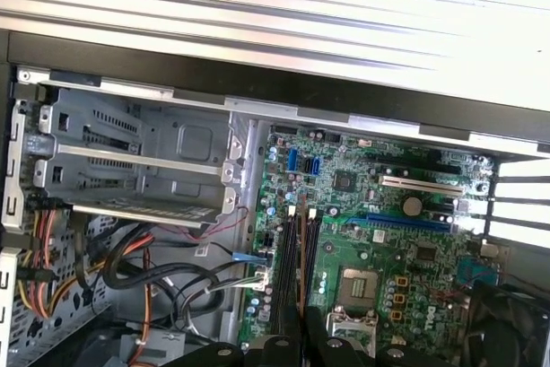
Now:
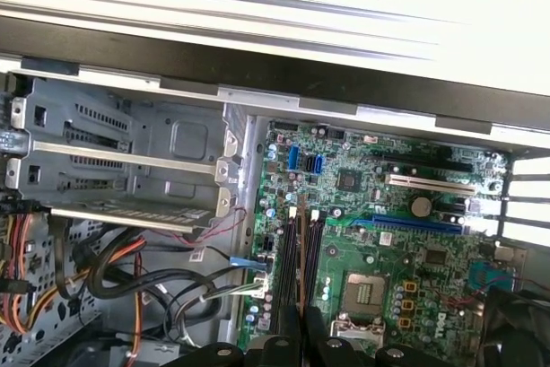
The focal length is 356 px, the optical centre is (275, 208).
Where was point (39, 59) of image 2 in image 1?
[66, 72]
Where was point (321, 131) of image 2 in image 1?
[319, 135]
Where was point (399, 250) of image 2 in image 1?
[392, 247]
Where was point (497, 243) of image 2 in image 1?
[484, 241]
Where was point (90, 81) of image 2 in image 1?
[110, 91]
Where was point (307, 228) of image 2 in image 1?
[305, 226]
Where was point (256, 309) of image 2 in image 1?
[256, 301]
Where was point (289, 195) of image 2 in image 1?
[288, 194]
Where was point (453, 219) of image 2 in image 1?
[442, 218]
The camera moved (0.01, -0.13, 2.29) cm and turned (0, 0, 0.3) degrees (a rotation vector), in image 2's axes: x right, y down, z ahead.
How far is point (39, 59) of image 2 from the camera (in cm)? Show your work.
Same point in image 1: (66, 72)
Lens distortion: small
Corrected for the turn = (66, 72) rotated by (0, 0, -0.3) degrees = (65, 73)
Shift in x = 65 − 39 = 26 px
Pixels from centre = 65 − 275 = -210 px
Depth = (focal length × move right − pixels from centre × move ahead) ÷ shift = (356 × 0.01 − (-210) × 2.29) ÷ 26 = (3.56 − (-480.9)) ÷ 26 = 484.46 ÷ 26 = 18.6 cm
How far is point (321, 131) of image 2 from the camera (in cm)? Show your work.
Same point in image 1: (319, 135)
Lens distortion: small
Corrected for the turn = (319, 135) rotated by (0, 0, -0.3) degrees = (319, 135)
Shift in y = 135 − 131 = 4 px, too small to triangulate
Depth ≈ 33.3 cm
